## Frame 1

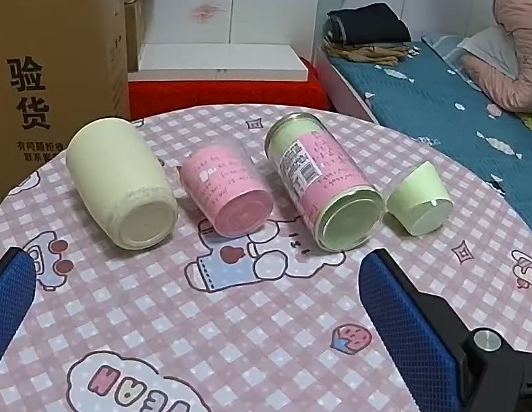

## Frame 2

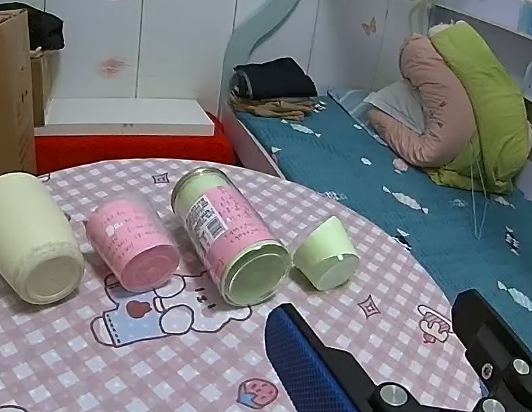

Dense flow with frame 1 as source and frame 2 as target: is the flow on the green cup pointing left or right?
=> left
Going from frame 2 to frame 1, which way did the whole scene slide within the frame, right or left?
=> right
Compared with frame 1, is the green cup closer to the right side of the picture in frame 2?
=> no
